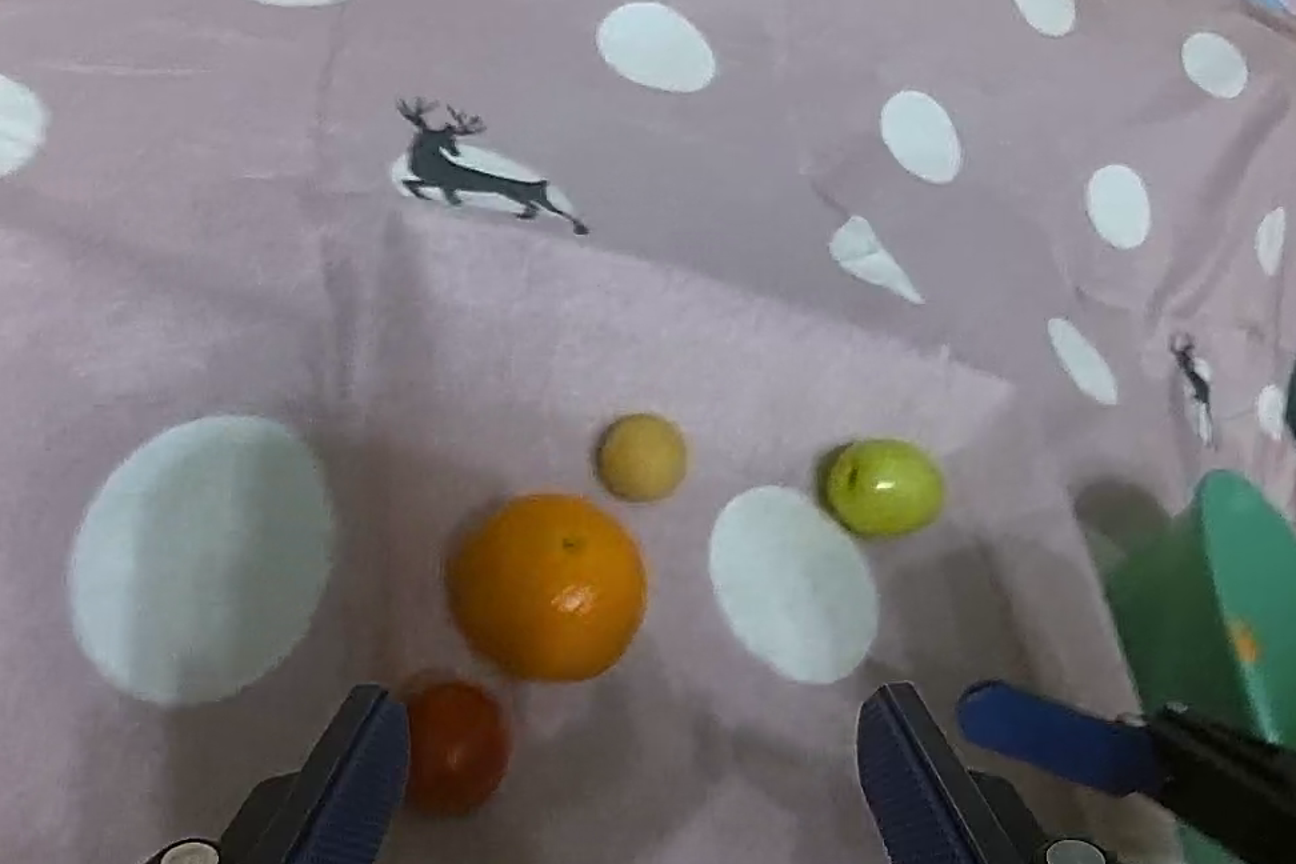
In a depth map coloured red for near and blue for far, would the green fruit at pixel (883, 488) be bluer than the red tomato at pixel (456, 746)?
yes

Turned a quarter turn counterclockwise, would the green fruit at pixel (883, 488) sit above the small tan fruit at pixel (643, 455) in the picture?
yes

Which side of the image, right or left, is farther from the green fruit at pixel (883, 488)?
left

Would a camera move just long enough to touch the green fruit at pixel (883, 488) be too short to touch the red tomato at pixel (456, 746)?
no

